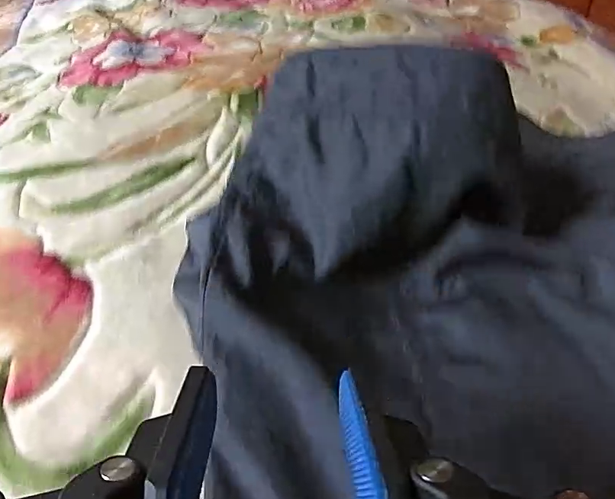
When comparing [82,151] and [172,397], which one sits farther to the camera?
[82,151]

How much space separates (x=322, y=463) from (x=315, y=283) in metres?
0.097

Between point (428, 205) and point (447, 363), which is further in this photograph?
point (428, 205)

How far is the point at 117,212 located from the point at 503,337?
27.3 centimetres

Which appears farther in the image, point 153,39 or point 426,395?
point 153,39

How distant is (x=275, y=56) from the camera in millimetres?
555

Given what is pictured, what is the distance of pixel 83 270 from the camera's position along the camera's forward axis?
0.288 meters

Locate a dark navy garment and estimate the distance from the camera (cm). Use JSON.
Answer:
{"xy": [443, 273], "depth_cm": 24.7}

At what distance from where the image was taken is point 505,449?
0.582 feet

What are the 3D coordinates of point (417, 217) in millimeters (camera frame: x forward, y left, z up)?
(250, -59, 17)

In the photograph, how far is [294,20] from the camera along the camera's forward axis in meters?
0.670

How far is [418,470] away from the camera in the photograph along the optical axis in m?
0.077

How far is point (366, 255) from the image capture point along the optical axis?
0.818 feet

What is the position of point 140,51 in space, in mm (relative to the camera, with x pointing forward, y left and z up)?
(560, 216, 265)

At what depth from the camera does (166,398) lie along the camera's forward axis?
0.229m

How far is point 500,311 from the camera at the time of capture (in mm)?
228

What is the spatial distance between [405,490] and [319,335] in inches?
5.84

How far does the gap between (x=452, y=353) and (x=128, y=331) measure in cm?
17.8
